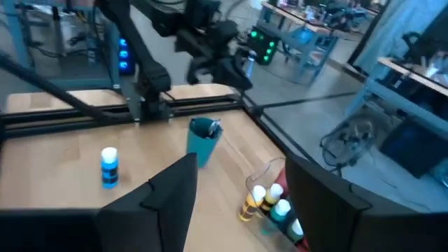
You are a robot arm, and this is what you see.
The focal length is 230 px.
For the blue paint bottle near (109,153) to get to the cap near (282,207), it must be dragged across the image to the right.
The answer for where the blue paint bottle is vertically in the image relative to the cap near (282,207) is up.
